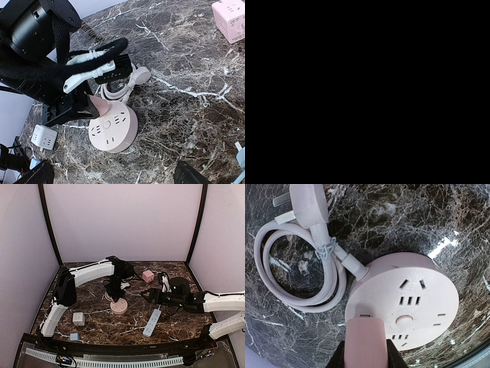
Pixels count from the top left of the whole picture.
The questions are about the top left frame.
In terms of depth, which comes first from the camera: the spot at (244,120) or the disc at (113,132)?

the spot at (244,120)

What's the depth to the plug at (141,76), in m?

approx. 0.286 meters

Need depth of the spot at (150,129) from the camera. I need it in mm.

approx. 262 millimeters

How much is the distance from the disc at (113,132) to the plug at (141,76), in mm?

approx. 115 millimeters

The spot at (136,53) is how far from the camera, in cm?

approx. 37.0 centimeters

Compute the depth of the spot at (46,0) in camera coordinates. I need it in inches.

approx. 3.8 inches

